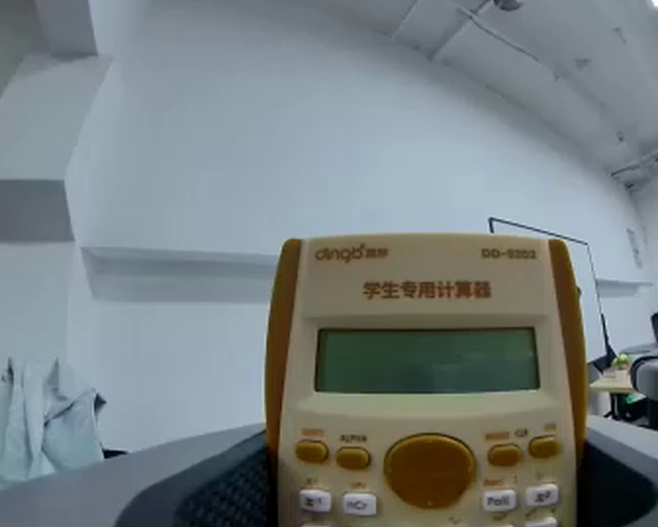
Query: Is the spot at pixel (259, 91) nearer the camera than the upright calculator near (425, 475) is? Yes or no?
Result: no
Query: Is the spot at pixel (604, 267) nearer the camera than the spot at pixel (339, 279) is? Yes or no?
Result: no
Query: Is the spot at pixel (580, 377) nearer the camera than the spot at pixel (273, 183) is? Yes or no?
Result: yes
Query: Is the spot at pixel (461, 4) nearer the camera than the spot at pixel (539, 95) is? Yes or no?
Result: yes
